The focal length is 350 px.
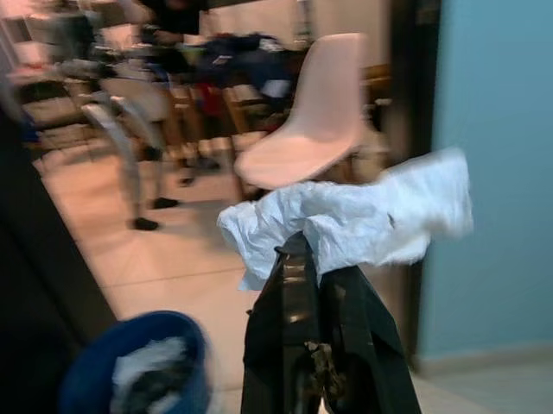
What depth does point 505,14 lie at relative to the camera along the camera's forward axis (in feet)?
1.510

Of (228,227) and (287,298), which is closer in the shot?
(287,298)

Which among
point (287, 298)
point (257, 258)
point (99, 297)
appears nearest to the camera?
point (287, 298)

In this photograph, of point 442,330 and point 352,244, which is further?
point 442,330

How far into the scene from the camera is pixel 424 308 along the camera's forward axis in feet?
2.412

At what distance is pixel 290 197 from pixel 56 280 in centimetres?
84.5

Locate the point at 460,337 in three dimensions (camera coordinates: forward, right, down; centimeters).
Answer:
(77.8, 40.9, 30.3)

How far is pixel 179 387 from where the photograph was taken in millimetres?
759

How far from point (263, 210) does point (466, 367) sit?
36.30 inches

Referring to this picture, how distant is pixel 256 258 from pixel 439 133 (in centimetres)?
51.8

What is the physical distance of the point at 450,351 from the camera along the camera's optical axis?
80.1 centimetres

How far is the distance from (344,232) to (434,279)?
699 mm

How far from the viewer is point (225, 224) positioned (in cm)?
16.2

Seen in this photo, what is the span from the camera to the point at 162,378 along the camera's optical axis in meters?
0.758

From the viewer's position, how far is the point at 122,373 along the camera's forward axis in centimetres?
78.2

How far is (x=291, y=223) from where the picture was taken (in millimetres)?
108

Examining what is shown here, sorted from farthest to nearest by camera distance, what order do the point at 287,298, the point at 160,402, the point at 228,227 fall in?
the point at 160,402 > the point at 228,227 > the point at 287,298

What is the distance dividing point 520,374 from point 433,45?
791mm

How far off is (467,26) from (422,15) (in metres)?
0.061

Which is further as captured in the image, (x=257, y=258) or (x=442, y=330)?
(x=442, y=330)

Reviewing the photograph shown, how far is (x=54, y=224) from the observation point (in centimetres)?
79.7

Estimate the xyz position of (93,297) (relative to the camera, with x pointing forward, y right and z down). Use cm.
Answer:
(88.6, -47.0, 24.2)

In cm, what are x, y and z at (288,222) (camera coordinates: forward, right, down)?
(10.8, 0.3, 0.6)
